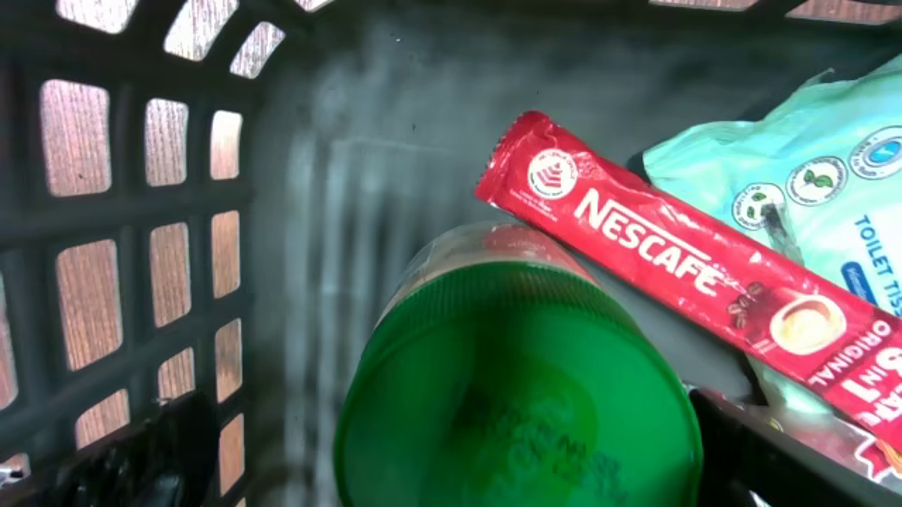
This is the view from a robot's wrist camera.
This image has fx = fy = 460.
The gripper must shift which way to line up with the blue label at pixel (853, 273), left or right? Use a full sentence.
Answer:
To grasp the blue label at pixel (853, 273), the jaws have to slide right.
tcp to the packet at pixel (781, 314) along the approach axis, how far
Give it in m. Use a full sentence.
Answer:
Only counting the approach direction, the packet at pixel (781, 314) is forward of the fingertip plane by 0.040 meters.
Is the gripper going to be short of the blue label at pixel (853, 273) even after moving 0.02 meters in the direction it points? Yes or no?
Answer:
Yes
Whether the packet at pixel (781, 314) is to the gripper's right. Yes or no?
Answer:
Yes
